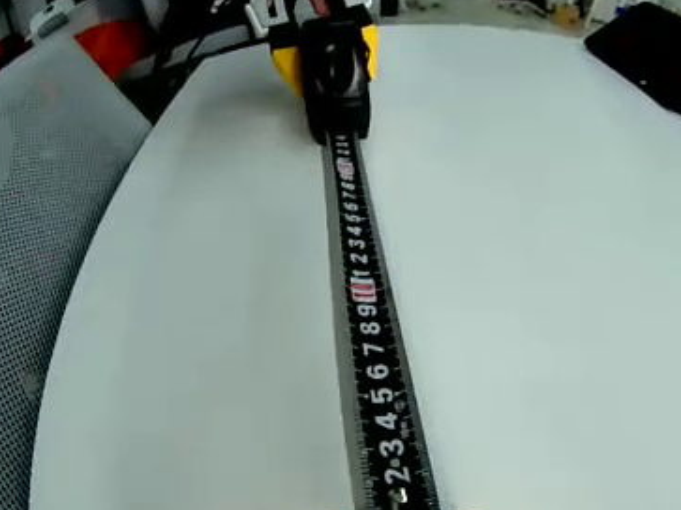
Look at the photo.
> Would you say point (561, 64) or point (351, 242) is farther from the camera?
Point (561, 64).
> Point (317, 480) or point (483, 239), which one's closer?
Point (317, 480).
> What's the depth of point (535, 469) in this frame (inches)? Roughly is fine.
5 inches.
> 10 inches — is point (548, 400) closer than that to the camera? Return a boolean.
True
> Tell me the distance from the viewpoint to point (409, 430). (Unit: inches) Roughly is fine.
5 inches.
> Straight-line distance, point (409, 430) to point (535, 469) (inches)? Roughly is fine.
2 inches.
